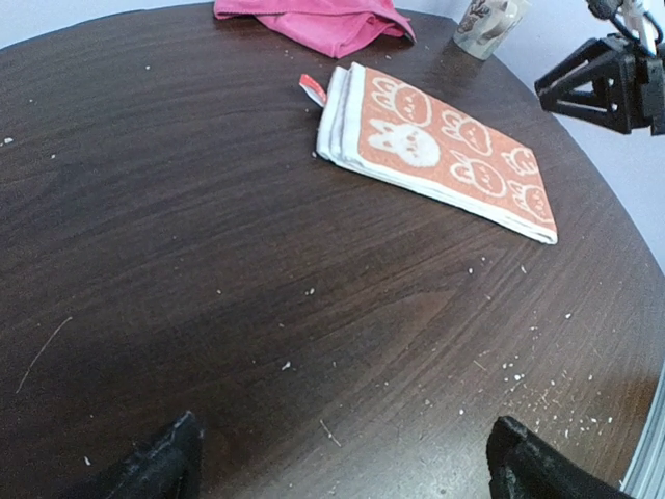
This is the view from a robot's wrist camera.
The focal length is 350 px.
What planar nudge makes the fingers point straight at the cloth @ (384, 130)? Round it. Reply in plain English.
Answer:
Aligning the claw with the cloth @ (384, 130) in the gripper frame takes 0.03 m to the right and 0.07 m up.
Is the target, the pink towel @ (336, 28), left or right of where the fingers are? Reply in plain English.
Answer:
To grasp the pink towel @ (336, 28), the jaws have to slide left.
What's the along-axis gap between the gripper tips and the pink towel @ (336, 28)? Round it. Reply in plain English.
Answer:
The remaining forward travel before the fingers are even with the pink towel @ (336, 28) is 0.37 m.
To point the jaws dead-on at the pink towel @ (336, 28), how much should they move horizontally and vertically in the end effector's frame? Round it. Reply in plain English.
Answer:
The alignment correction needed for the pink towel @ (336, 28) in the gripper frame is 0.01 m to the left and 0.19 m up.
